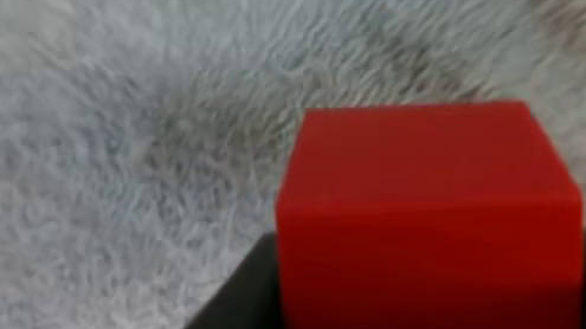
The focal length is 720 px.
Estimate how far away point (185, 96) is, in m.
0.169
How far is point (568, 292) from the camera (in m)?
0.090
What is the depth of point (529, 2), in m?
0.165
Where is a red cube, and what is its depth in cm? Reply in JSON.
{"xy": [430, 219], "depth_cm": 8.8}
